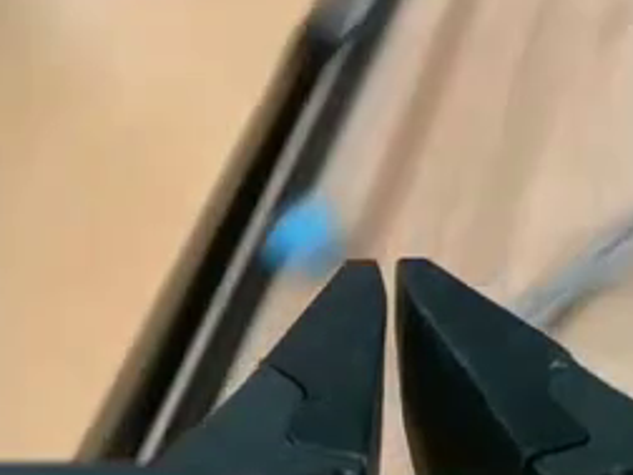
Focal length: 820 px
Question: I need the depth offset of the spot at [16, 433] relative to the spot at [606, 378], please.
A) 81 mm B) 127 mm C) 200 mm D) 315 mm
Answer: B)

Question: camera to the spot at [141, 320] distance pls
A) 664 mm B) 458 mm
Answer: A)

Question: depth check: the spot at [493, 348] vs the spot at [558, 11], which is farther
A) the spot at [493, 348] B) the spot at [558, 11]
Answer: B)

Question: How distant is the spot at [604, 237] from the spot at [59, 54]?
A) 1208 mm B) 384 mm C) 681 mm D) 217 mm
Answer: C)

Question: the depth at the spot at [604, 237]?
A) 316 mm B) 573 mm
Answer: B)

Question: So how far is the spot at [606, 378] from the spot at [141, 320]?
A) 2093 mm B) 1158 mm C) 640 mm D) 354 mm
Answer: D)

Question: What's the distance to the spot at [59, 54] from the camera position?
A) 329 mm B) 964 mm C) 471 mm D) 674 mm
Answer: B)

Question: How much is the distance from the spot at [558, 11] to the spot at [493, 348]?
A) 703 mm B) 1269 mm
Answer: A)

